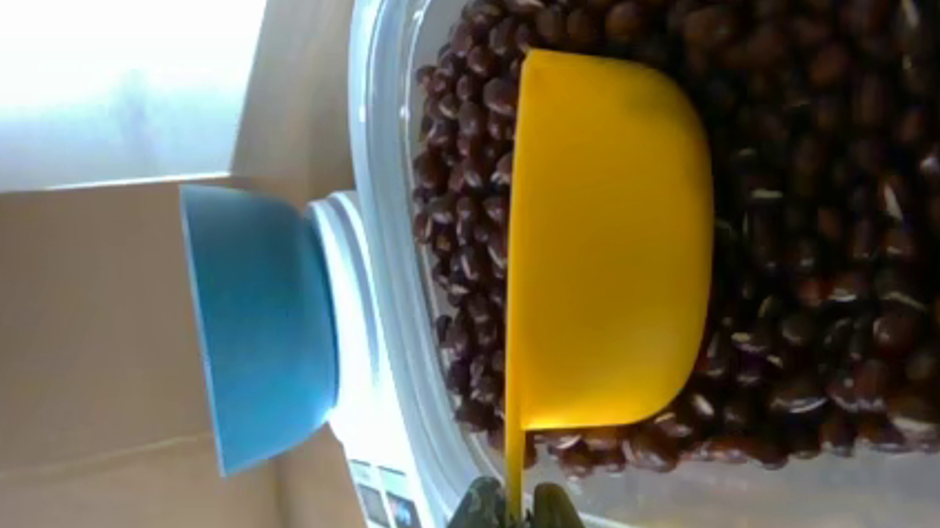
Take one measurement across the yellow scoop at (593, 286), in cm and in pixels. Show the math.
Actual size ≈ 2.9 cm
Edge pixels: (509, 282), (708, 293)
Size in pixels = √((708 − 509)² + (293 − 282)²) = 199 px
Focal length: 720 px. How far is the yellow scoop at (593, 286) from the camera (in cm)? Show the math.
Distance from the camera = focal length × actual size / size in pixels = 720 × 2.9 / 199 = 10.5 cm
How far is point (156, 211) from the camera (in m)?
1.133
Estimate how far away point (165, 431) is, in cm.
108.5
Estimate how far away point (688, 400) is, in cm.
11.2
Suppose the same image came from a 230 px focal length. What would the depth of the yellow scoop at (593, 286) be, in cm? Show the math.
Distance from the camera = focal length × actual size / size in pixels = 230 × 2.9 / 199 = 3.4 cm
